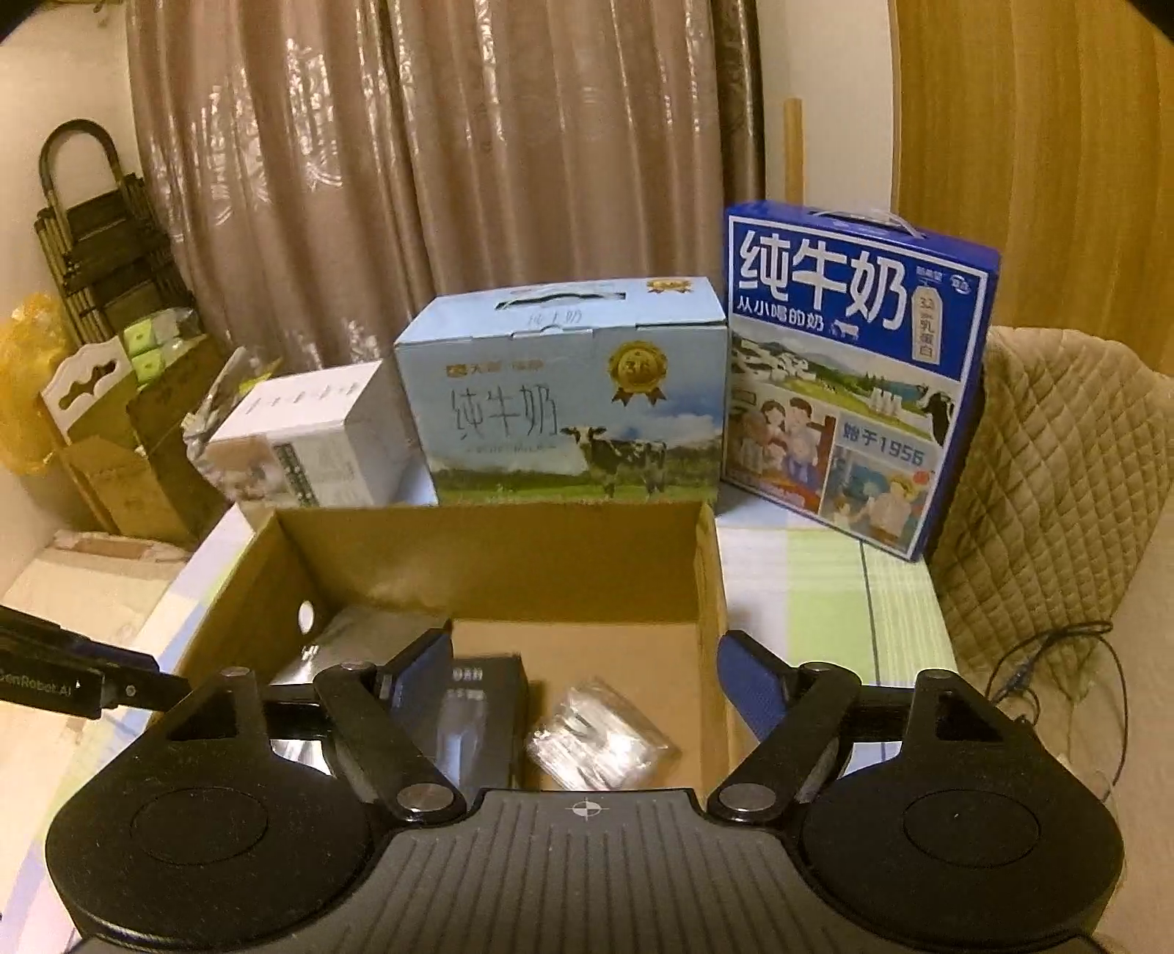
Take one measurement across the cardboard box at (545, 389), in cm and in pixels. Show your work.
Physical span ≈ 26.7 cm
Opposite edges: (407, 391), (724, 388)
Span in pixels = √((724 - 407)² + (391 - 388)²) = 317 px
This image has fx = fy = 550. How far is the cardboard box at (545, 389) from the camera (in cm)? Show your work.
Distance from the camera = focal length × physical span / span in pixels = 550 × 26.7 / 317 = 46.3 cm
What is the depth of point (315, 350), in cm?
152.1
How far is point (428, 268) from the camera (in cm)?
128.9
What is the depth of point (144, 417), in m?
0.872
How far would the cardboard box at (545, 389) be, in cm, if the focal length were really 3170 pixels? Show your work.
Distance from the camera = focal length × physical span / span in pixels = 3170 × 26.7 / 317 = 267.0 cm
